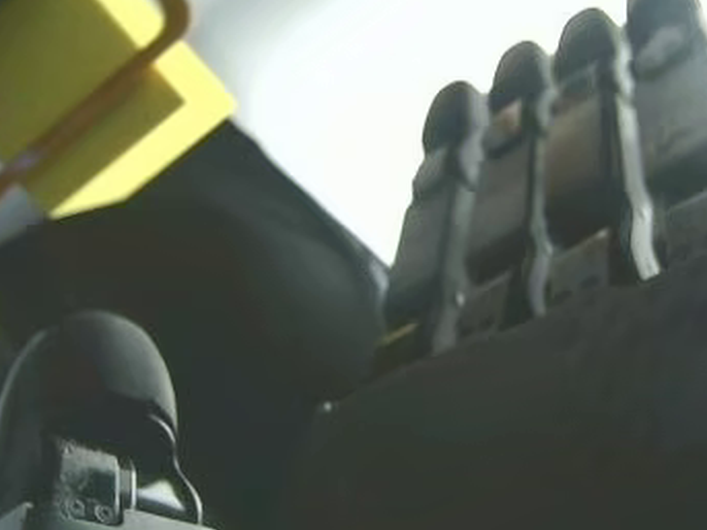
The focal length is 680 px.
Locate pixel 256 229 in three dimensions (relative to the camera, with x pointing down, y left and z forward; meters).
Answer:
(-0.049, 0.129, 0.954)

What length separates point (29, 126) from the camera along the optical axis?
16.25 inches

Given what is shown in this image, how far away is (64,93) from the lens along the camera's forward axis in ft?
1.338

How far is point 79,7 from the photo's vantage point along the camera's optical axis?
1.307 ft

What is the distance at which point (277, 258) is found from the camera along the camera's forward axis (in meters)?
0.942

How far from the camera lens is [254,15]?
0.737 m

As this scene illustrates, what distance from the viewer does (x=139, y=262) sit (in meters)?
0.987

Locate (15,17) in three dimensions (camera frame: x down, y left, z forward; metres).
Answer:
(-0.137, 0.184, 0.401)

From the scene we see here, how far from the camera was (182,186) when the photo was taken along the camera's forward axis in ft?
3.233

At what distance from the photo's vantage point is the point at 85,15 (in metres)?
0.399

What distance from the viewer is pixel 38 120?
0.412 m
